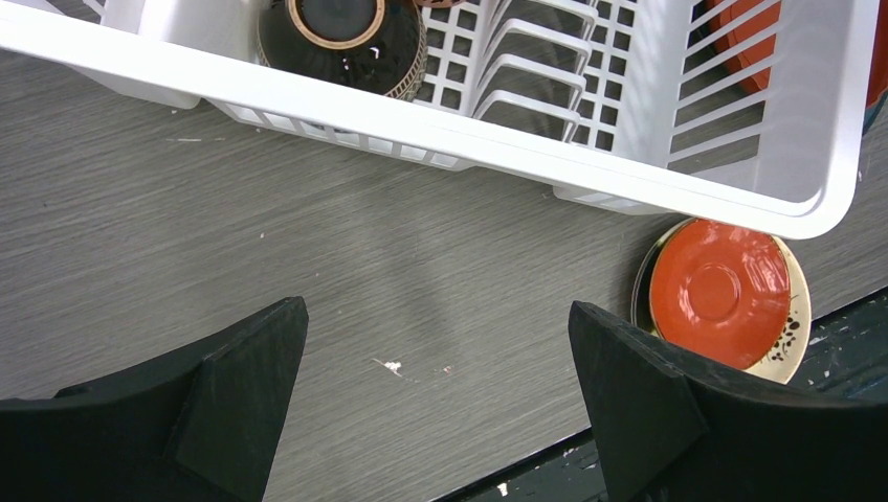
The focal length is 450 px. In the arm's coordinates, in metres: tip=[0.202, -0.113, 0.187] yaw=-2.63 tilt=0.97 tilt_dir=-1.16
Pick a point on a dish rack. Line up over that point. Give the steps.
Dish rack: at (784, 187)
Spot straight below the gripper: (402, 301)
Gap right in the picture ≈ 0.184 m
Gap up in the picture ≈ 0.058 m
Picture right, in the arm's axes = (cos(yaw), sin(yaw)) = (cos(-2.63), sin(-2.63)) = (-0.872, -0.490)
Picture up, in the arm's axes = (-sin(yaw), cos(yaw)) = (0.490, -0.872)
Move = gap right × picture right + gap up × picture up = 0.184 × (-0.872, -0.490) + 0.058 × (0.490, -0.872) = (-0.132, -0.141) m
Target = tip + move = (0.202, -0.113) + (-0.132, -0.141) = (0.070, -0.254) m
Length of the move = √((-0.132)² + (-0.141)²) = 0.193 m
Already lined up (within 0.02 m)? 0.193 ≥ 0.02, so no
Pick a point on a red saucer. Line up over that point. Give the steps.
Red saucer: at (719, 281)
Spot straight below the gripper: (402, 301)
Gap right in the picture ≈ 0.240 m
Gap up in the picture ≈ 0.014 m
Picture right, in the arm's axes = (cos(yaw), sin(yaw)) = (cos(-2.63), sin(-2.63)) = (-0.872, -0.490)
Picture up, in the arm's axes = (-sin(yaw), cos(yaw)) = (0.490, -0.872)
Move = gap right × picture right + gap up × picture up = 0.240 × (-0.872, -0.490) + 0.014 × (0.490, -0.872) = (-0.202, -0.130) m
Target = tip + move = (0.202, -0.113) + (-0.202, -0.130) = (0.000, -0.243) m
Length of the move = √((-0.202)² + (-0.130)²) = 0.240 m
Already lined up (within 0.02 m)? 0.240 ≥ 0.02, so no
